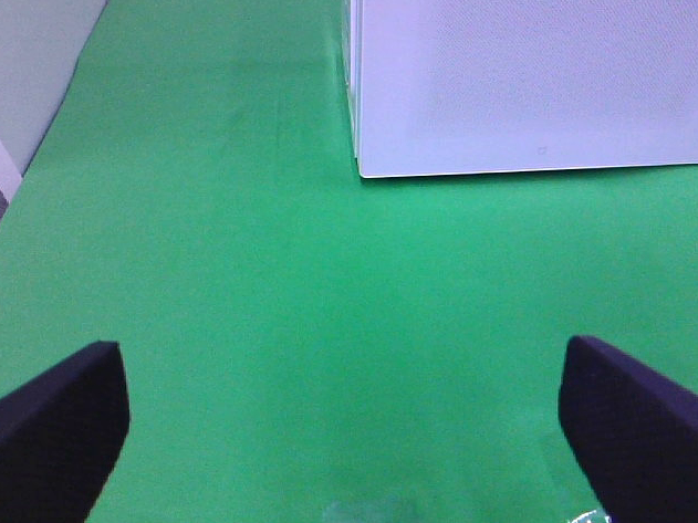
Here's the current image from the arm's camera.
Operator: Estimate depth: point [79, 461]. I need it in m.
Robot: 0.102m
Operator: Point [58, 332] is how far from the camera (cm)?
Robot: 43.8cm
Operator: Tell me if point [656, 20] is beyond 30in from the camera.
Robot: No
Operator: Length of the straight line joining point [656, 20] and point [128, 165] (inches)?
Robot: 20.1in
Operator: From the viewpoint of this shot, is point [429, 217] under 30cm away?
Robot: No
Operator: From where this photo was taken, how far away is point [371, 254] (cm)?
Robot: 48.3cm
